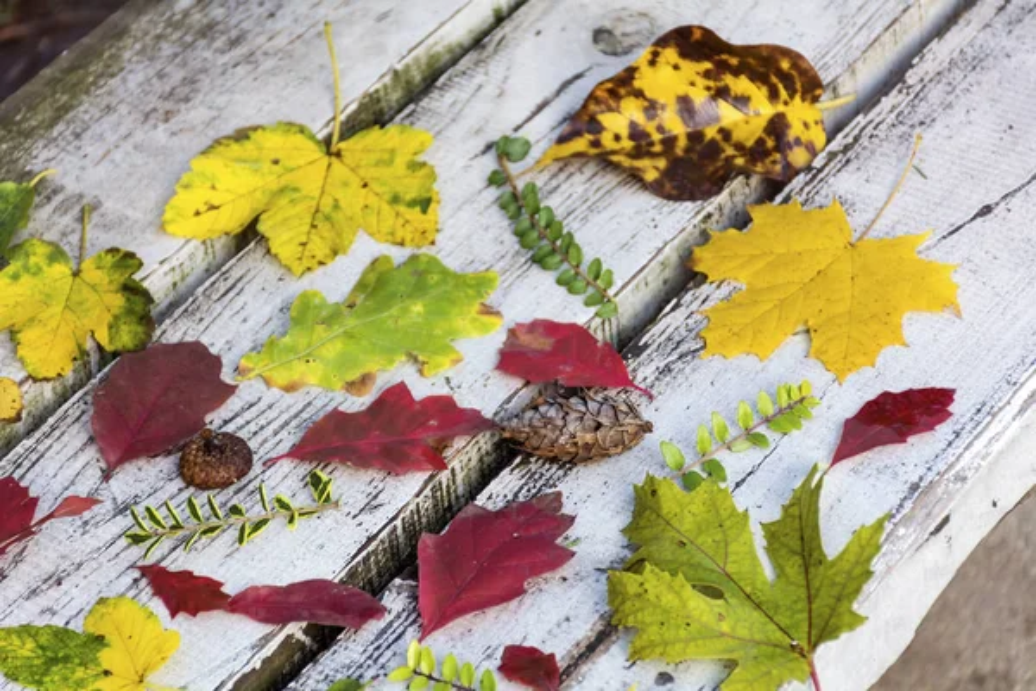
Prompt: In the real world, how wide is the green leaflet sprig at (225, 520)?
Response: About 21 mm

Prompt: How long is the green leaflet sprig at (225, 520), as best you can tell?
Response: About 80 mm

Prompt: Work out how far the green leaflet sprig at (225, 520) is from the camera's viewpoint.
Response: About 834 mm

